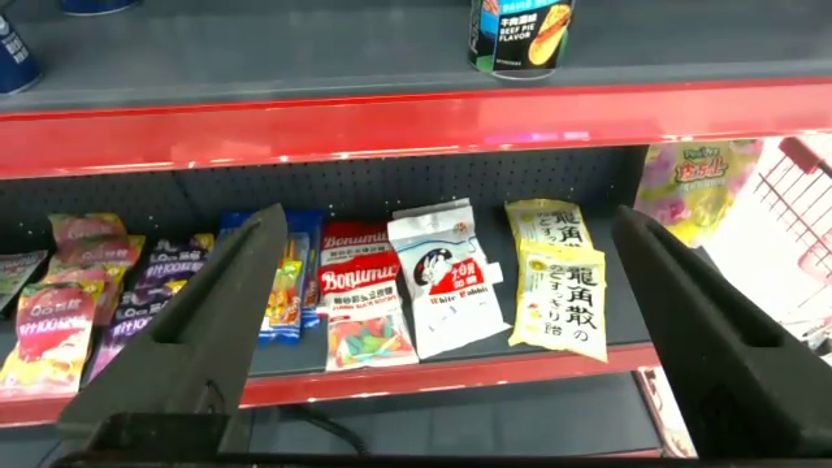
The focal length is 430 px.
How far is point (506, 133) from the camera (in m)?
0.29
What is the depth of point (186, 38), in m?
0.34
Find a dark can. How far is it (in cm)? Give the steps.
Location: (523, 37)
Opposite edges: (469, 40), (566, 40)
Span in pixels = 566 - 469 = 97 px
True span ~ 6.1 cm
Distance from the camera = focal length * true span / span in pixels = 430 * 6.1 / 97 = 27.0 cm
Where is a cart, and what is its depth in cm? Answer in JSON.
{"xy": [800, 176], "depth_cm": 60.9}
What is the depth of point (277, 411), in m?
0.93
